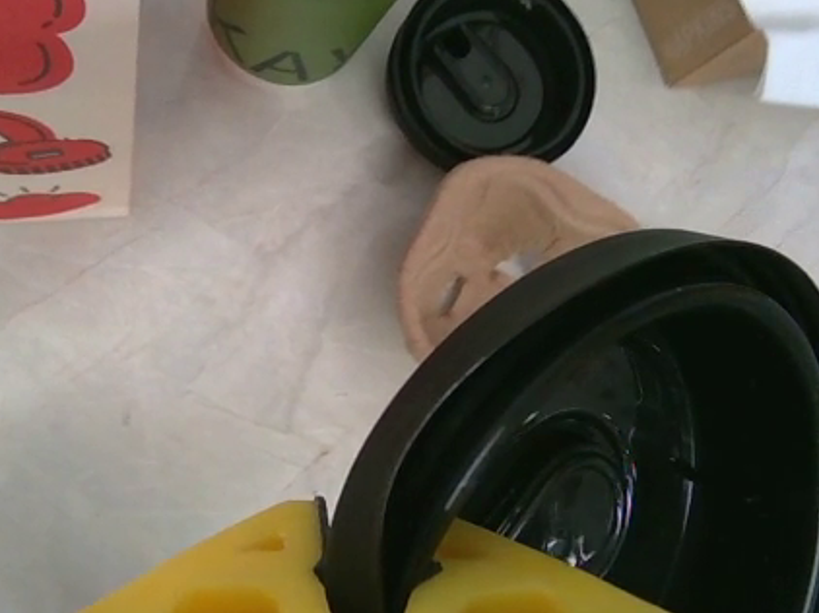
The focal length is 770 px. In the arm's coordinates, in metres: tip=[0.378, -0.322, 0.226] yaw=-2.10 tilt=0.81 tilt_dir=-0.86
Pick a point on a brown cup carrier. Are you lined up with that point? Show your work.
Brown cup carrier: at (503, 216)
Where the gripper would land if it went straight down: (187, 521)
Offset right in the image ≈ 0.120 m
Offset up in the image ≈ 0.120 m
Image right, in the arm's axes = (cos(yaw), sin(yaw)) = (cos(-2.10), sin(-2.10)) = (-0.505, -0.863)
Image up, in the arm's axes = (-sin(yaw), cos(yaw)) = (0.863, -0.505)
Move = offset right × image right + offset up × image up = 0.120 × (-0.505, -0.863) + 0.120 × (0.863, -0.505) = (0.043, -0.164) m
New position = tip + move = (0.378, -0.322) + (0.043, -0.164) = (0.421, -0.486) m
Length of the move = √(0.043² + (-0.164)²) = 0.170 m
Lined up (within 0.02 m)? 0.170 ≥ 0.02, so no
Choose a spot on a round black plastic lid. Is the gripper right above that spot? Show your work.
Round black plastic lid: at (491, 74)
Where the gripper would land if it went straight down: (187, 521)
Offset right in the image ≈ 0.119 m
Offset up in the image ≈ 0.187 m
Image right, in the arm's axes = (cos(yaw), sin(yaw)) = (cos(-2.10), sin(-2.10)) = (-0.505, -0.863)
Image up, in the arm's axes = (-sin(yaw), cos(yaw)) = (0.863, -0.505)
Move = offset right × image right + offset up × image up = 0.119 × (-0.505, -0.863) + 0.187 × (0.863, -0.505) = (0.101, -0.197) m
New position = tip + move = (0.378, -0.322) + (0.101, -0.197) = (0.479, -0.519) m
Length of the move = √(0.101² + (-0.197)²) = 0.221 m
Lined up (within 0.02 m)? 0.221 ≥ 0.02, so no
